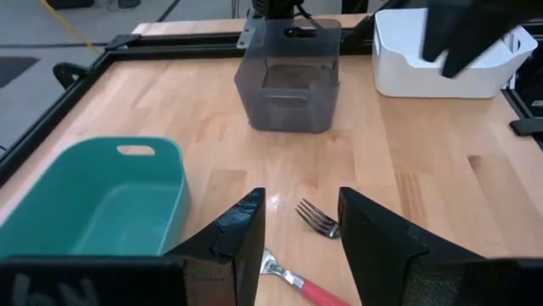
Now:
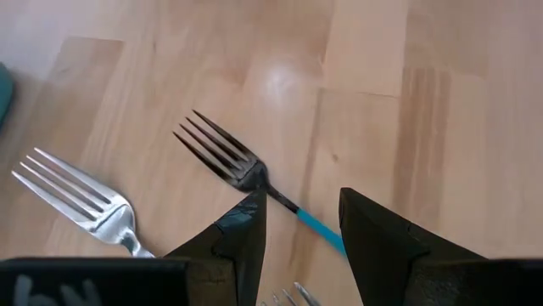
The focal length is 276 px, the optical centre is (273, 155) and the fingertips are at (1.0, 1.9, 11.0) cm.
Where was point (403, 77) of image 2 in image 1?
[395, 177]
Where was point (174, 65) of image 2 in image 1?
[277, 181]
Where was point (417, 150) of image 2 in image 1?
[412, 211]
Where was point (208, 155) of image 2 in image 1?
[310, 224]
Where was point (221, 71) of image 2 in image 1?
[304, 182]
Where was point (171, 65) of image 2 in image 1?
[276, 181]
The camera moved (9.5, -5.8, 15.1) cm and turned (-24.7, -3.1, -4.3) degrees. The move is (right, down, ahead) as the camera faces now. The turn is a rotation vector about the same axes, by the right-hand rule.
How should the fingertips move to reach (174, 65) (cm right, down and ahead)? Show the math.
Match in image 1: (277, 181)
Lens distortion: small
Without the rotation = (277, 181) rotated by (24.7, 3.1, 4.3) degrees = (295, 59)
Shift in x = 295 - 174 = 121 px
Pixels from centre = 295 - 273 = 22 px
Depth = (focal length * move right - pixels from centre * move ahead) / shift = (276 * 9.5 - 22 * 15.1) / 121 = (2622 - 332.2) / 121 = 2289.8 / 121 = 18.9 cm
Right of the camera = (x - centre x) * depth / focal length = (174 - 273) * 18.9 / 276 = -6.8 cm
Down from the camera = (y - centre y) * depth / focal length = (65 - 155) * 18.9 / 276 = -6.2 cm
From the fingertips = (right, down, depth) - fingertips = (-6.8, -6.2, 18.9) - (1.0, 1.9, 11.0) = (-7.8, -8.1, 7.9) cm
If I closed now, would that point be between the fingertips? no
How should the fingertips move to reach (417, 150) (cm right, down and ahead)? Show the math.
Match in image 1: (412, 211)
Lens distortion: small
Without the rotation = (412, 211) rotated by (24.7, 3.1, 4.3) degrees = (431, 101)
Shift in y = 101 - 150 = -49 px
Pixels from centre = 101 - 155 = -54 px
Depth = (focal length * move down - pixels from centre * move ahead) / shift = (276 * (-5.8) - (-54) * 15.1) / (-49) = (-1600.8 - (-815.4)) / (-49) = -785.4 / (-49) = 16.0 cm
Right of the camera = (x - centre x) * depth / focal length = (417 - 273) * 16.0 / 276 = 8.3 cm
Down from the camera = (y - centre y) * depth / focal length = (150 - 155) * 16.0 / 276 = -0.3 cm
From the fingertips = (right, down, depth) - fingertips = (8.3, -0.3, 16.0) - (1.0, 1.9, 11.0) = (7.3, -2.2, 5.0) cm
If I closed now, would that point be between the fingertips? no
